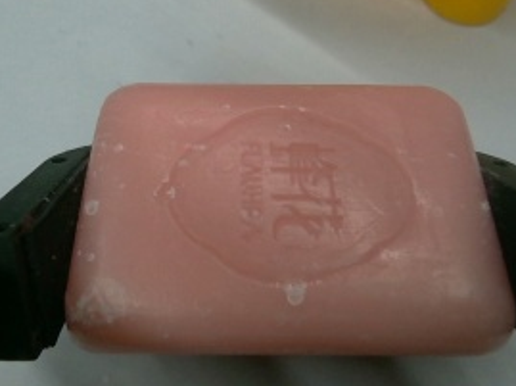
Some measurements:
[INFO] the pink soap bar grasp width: 5 cm
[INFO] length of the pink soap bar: 7 cm
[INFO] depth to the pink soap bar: 7 cm
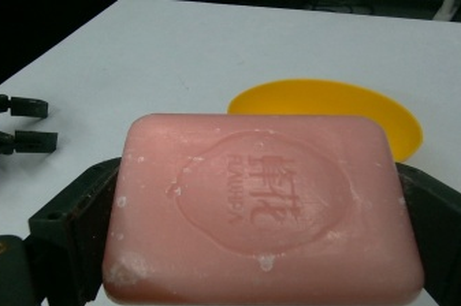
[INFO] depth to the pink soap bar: 7 cm
